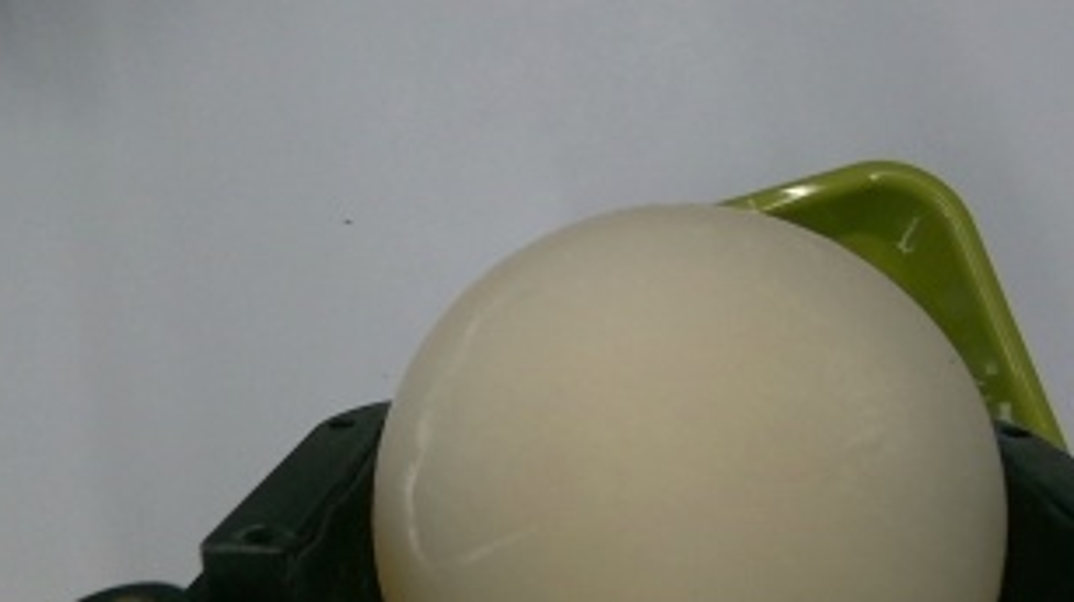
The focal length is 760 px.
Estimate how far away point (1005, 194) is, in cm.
20.3
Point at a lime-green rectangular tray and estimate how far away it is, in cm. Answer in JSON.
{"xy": [883, 208], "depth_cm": 17.3}
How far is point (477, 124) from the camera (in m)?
0.214
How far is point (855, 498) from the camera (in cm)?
7.2
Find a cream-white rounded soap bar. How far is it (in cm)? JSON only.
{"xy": [690, 481], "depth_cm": 7.2}
